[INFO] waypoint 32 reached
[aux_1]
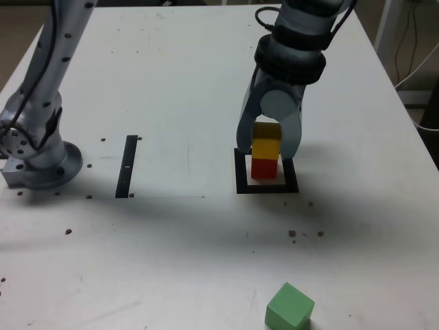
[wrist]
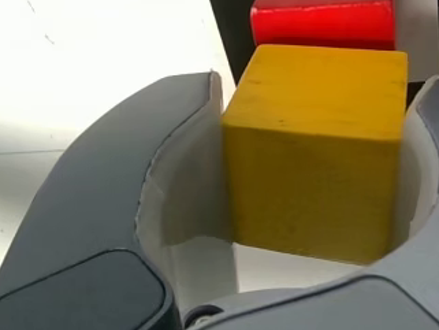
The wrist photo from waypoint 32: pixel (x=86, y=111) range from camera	0.251 m.
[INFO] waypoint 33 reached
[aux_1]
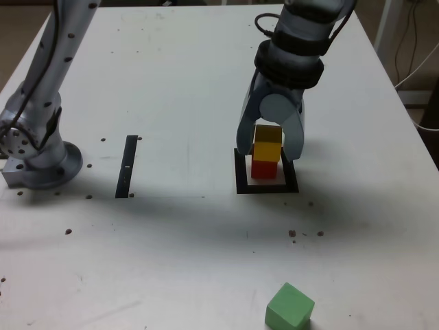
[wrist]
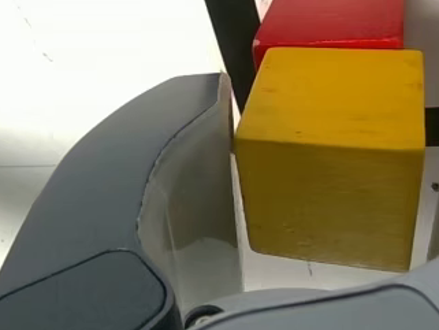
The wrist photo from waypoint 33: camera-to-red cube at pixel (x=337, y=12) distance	0.151 m.
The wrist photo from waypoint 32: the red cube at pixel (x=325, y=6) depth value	0.146 m.
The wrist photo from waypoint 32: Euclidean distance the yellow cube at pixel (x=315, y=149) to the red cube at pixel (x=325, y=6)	0.054 m.
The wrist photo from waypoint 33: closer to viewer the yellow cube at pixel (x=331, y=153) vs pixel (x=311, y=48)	The yellow cube at pixel (x=331, y=153).
